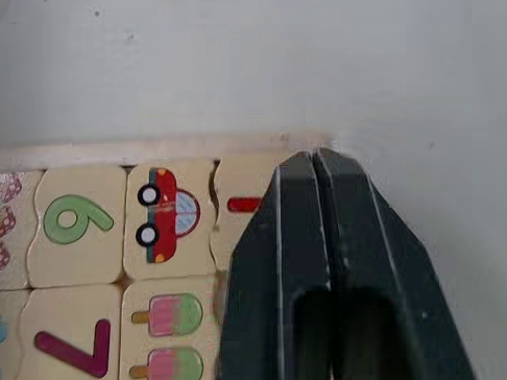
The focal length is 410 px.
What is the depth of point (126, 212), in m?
0.127
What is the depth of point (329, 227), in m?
0.070
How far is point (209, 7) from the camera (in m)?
0.154
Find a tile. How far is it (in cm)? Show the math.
Location: (76, 245)
Endpoints: (74, 284), (79, 167)
Apparent size = √((79 − 74)² + (284 − 167)²) = 117 px
True size ≈ 3.6 cm
Depth = focal length × true size / apparent size = 410 × 3.6 / 117 = 12.6 cm
